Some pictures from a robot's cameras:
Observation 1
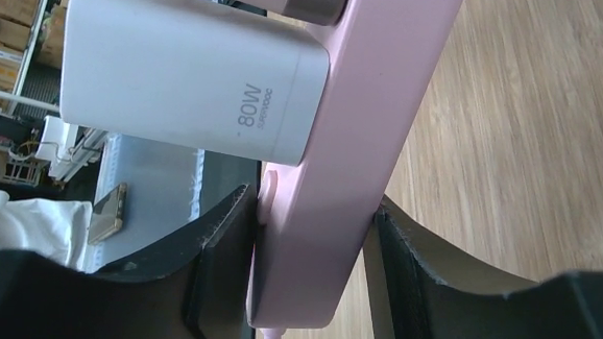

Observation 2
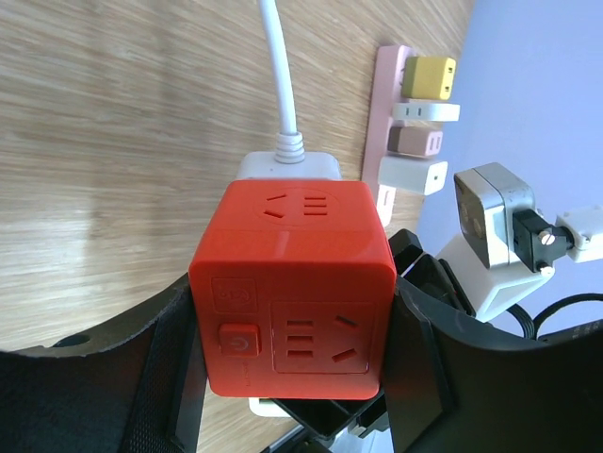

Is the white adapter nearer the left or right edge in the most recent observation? Right.
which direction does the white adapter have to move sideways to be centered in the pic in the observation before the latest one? Right.
